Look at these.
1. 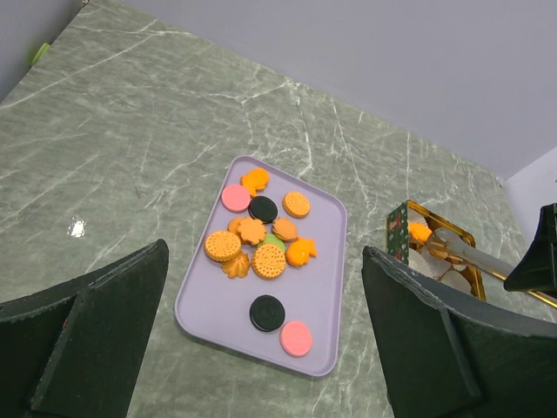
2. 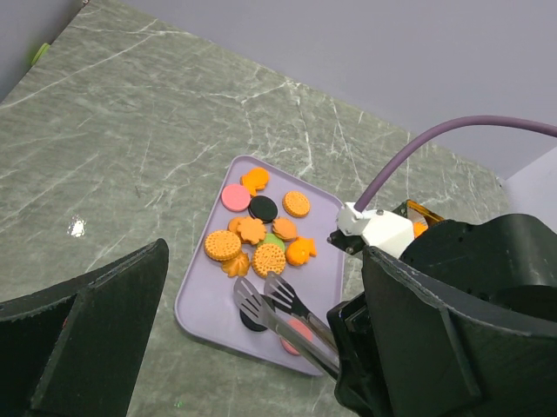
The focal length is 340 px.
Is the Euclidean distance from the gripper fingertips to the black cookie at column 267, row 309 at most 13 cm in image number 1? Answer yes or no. no
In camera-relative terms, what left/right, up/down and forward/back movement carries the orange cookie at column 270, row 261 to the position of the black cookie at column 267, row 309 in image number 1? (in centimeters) 0.3 cm left / 5.6 cm down / 3.5 cm back
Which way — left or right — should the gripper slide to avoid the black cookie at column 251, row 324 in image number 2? right
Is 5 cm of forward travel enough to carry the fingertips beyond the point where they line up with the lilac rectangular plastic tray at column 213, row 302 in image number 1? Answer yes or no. no
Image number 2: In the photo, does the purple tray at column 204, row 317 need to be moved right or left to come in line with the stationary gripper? right
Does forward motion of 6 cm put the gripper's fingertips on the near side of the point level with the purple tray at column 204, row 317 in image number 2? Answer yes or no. yes
